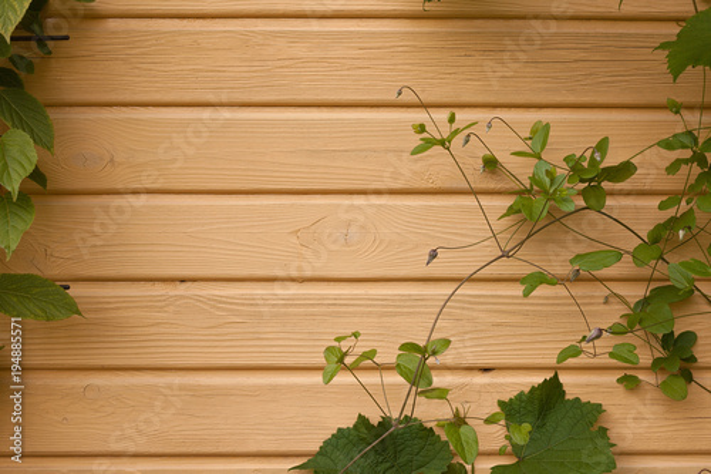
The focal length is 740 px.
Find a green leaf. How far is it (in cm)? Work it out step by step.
Pixel: (596, 259)
Edges: (570, 264), (622, 255)
Size in pixels = √((622 − 570)² + (264 − 255)²) = 53 px
True size ≈ 7.5 cm
Depth = focal length × true size ÷ size in pixels = 740 × 7.5 ÷ 53 = 104.7 cm
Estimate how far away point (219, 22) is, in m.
1.111
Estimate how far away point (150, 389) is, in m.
1.111
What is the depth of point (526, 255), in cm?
111.8
